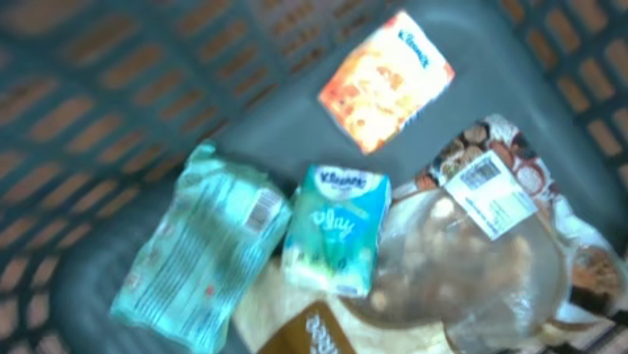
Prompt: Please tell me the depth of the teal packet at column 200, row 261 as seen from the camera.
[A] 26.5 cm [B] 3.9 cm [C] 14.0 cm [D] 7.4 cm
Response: A

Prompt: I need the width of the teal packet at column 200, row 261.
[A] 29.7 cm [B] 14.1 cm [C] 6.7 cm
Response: C

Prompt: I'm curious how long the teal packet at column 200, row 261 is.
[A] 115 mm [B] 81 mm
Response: A

